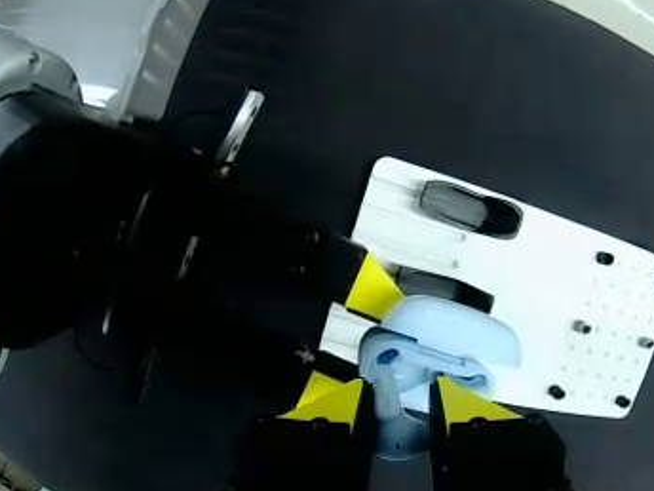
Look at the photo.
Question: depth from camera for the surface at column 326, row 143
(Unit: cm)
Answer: 28.2

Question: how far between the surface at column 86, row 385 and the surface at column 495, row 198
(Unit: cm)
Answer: 38.6

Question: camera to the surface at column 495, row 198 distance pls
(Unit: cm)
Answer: 24.7

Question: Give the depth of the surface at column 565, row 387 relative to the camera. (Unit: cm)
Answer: 28.0

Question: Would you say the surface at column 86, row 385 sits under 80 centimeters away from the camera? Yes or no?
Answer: Yes.

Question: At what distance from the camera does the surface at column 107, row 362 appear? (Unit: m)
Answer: 0.311

